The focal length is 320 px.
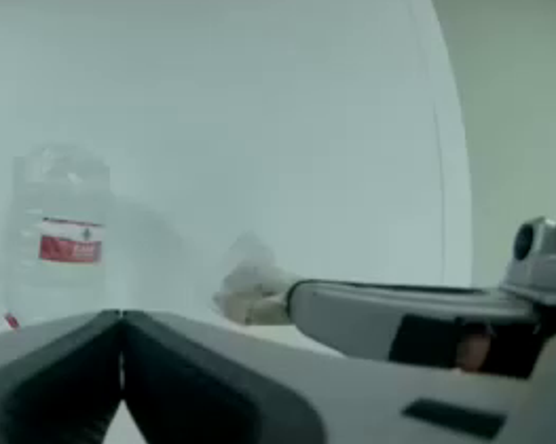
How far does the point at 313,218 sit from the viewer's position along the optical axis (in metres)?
0.924

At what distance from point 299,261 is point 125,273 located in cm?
48.3

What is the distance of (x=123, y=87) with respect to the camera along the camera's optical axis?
2.971 feet

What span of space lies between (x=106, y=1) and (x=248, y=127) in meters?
0.790

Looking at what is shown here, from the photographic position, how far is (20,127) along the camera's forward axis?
85.9cm

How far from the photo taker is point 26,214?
1.869ft

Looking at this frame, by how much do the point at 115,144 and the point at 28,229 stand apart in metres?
0.426

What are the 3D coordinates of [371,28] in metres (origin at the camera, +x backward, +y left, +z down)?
(-0.998, -0.348, -0.598)

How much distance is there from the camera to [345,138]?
95.3cm

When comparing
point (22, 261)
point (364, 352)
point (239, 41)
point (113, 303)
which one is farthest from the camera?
point (239, 41)

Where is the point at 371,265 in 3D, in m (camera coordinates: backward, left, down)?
(-0.926, -0.247, 0.115)

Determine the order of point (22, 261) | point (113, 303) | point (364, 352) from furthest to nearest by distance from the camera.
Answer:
point (113, 303), point (22, 261), point (364, 352)

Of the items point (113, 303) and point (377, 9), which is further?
point (377, 9)

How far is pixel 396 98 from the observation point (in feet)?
3.215

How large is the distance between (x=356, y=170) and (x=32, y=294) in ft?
2.927

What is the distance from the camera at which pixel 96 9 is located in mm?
919

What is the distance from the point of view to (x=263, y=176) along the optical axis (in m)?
0.921

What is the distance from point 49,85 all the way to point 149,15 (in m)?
0.469

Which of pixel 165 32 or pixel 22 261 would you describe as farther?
pixel 165 32

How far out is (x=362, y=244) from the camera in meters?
0.930

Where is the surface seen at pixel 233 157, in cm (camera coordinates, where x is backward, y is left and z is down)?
(-91.8, 12.0, -18.3)

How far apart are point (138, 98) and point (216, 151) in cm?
32.2

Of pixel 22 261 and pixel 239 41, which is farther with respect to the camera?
pixel 239 41
